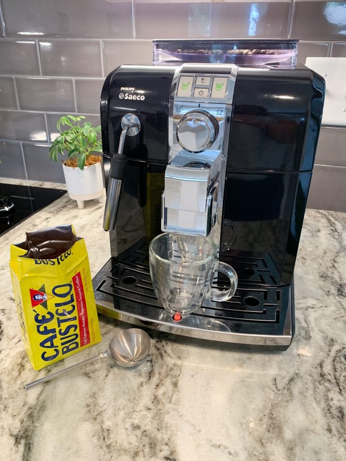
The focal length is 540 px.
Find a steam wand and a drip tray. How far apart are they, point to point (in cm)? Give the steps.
Steam wand: at (118, 172), depth ≈ 61.1 cm
Drip tray: at (209, 320), depth ≈ 61.5 cm
Offset across the image ≈ 19.6 cm
Depth offset = 61.5 - 61.1 = 0.4 cm
Straight-line distance = sqrt(offset across the image^2 + depth offset^2) = sqrt(19.6^2 + 0.4^2) = 19.6 cm
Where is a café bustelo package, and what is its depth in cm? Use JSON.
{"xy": [54, 295], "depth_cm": 56.6}
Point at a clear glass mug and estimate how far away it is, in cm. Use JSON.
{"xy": [187, 272], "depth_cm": 60.2}
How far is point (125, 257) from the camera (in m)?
0.706
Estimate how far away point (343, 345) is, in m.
0.627
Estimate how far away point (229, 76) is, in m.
0.589
